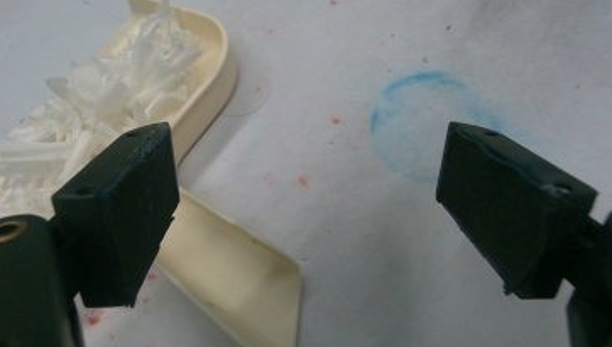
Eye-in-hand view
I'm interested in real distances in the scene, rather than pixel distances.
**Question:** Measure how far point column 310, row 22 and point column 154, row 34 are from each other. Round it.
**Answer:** About 7 centimetres

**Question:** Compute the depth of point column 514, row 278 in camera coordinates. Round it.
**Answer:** About 8 centimetres

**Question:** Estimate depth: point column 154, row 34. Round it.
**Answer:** About 15 centimetres

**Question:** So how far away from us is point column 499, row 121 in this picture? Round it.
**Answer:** About 14 centimetres

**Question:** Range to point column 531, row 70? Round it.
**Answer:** About 14 centimetres

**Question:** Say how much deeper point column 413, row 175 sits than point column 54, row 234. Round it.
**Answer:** About 7 centimetres

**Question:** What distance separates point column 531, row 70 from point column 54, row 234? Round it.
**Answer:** About 16 centimetres

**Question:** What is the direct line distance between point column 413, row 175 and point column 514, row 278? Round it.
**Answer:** About 6 centimetres

